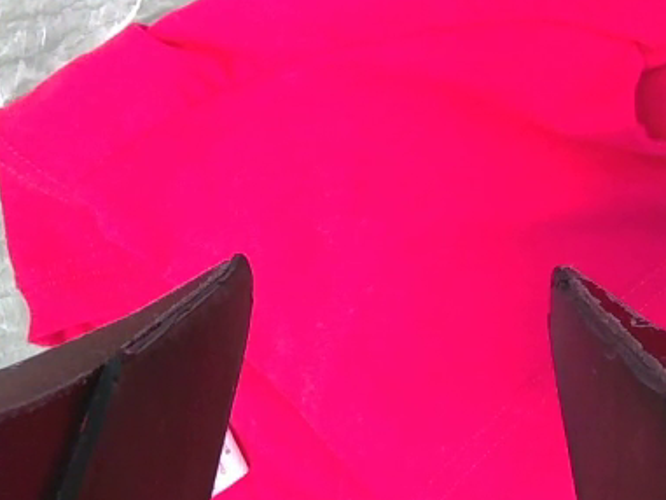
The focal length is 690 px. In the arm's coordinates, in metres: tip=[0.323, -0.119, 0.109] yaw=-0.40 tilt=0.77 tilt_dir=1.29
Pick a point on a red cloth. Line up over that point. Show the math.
Red cloth: pixel (663, 46)
Going straight down, the gripper lands at: (440, 219)
Error right in the image ≈ 0.071 m
Error up in the image ≈ 0.060 m
Image right, in the arm's axes = (cos(yaw), sin(yaw)) = (cos(-0.40), sin(-0.40)) = (0.921, -0.389)
Image up, in the arm's axes = (-sin(yaw), cos(yaw)) = (0.389, 0.921)
Move = error right × image right + error up × image up = 0.071 × (0.921, -0.389) + 0.060 × (0.389, 0.921) = (0.089, 0.028) m
Target = tip + move = (0.323, -0.119) + (0.089, 0.028) = (0.412, -0.091) m
Length of the move = √(0.089² + 0.028²) = 0.093 m
Already lined up (within 0.02 m)? 0.093 ≥ 0.02, so no
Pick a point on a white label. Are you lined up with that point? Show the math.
White label: pixel (236, 469)
Going straight down, the gripper lands at: (440, 219)
Error right in the image ≈ -0.079 m
Error up in the image ≈ -0.102 m
Image right, in the arm's axes = (cos(yaw), sin(yaw)) = (cos(-0.40), sin(-0.40)) = (0.921, -0.389)
Image up, in the arm's axes = (-sin(yaw), cos(yaw)) = (0.389, 0.921)
Move = error right × image right + error up × image up = -0.079 × (0.921, -0.389) + (-0.102) × (0.389, 0.921) = (-0.112, -0.063) m
Target = tip + move = (0.323, -0.119) + (-0.112, -0.063) = (0.211, -0.182) m
Length of the move = √((-0.112)² + (-0.063)²) = 0.129 m
Lined up (within 0.02 m)? 0.129 ≥ 0.02, so no
